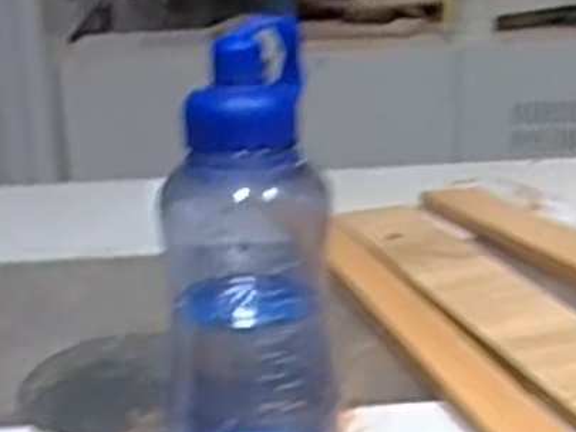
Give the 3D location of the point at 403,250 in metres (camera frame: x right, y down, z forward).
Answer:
(0.109, 0.033, 0.917)

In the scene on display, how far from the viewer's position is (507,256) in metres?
0.897

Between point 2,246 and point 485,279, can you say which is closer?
point 485,279

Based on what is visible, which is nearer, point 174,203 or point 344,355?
point 174,203

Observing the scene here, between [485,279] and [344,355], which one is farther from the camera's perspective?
[485,279]

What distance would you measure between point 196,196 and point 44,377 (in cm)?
23.2

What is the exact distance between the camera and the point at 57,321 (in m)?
0.849

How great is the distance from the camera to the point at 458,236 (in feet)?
3.155

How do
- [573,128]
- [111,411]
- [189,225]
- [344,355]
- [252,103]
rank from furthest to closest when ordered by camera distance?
1. [573,128]
2. [344,355]
3. [111,411]
4. [189,225]
5. [252,103]

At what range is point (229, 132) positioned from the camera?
0.532 metres

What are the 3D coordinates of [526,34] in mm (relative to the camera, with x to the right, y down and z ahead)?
(652, -495, 2641)

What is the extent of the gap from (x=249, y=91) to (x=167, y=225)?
0.336 ft

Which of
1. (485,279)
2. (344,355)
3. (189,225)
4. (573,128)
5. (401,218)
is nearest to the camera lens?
(189,225)

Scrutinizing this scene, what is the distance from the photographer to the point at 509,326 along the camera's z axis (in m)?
0.750

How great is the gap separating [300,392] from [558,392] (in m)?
0.198

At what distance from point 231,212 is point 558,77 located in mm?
2134

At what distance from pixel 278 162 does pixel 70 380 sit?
0.916ft

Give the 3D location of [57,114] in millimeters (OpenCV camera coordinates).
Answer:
(-546, -241, 2285)

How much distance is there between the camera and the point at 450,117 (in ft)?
8.165

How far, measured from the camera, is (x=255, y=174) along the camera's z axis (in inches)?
21.67

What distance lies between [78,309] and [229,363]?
331mm

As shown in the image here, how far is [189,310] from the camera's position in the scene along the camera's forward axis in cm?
59.9

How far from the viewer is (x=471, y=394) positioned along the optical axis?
667mm
